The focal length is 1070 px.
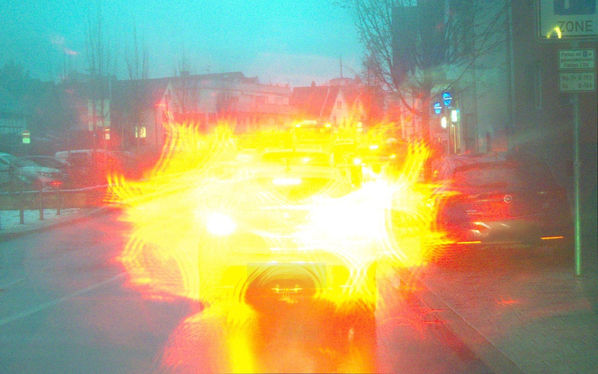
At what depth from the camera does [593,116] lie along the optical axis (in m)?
22.0

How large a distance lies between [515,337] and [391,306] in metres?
1.14

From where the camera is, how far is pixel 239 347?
9.46 metres

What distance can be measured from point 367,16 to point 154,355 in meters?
13.5

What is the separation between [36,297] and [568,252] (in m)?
6.39

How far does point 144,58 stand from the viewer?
41618 mm

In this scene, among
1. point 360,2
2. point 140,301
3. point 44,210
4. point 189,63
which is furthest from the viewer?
point 189,63

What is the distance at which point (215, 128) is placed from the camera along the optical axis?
7238cm

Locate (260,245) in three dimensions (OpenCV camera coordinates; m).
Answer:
(-0.33, 0.56, 9.66)

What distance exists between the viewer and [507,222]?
43.2 ft

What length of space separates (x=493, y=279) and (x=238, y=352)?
4.03 m

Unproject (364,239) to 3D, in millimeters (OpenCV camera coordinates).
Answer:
(619, 510, 9735)

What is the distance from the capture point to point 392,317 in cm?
977

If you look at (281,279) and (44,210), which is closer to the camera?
(281,279)

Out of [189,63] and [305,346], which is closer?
[305,346]

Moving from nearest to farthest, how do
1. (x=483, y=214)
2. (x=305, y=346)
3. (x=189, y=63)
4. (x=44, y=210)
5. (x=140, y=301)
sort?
(x=305, y=346) < (x=140, y=301) < (x=483, y=214) < (x=44, y=210) < (x=189, y=63)

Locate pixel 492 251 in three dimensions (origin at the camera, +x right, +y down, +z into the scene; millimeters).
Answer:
(2413, 831, 13191)

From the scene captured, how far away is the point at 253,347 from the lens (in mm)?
9434

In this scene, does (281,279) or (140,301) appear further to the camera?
(140,301)

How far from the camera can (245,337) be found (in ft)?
31.7

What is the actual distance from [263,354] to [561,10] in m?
5.61

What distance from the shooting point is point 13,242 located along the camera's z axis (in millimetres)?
18858

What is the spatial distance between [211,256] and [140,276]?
13.6 feet
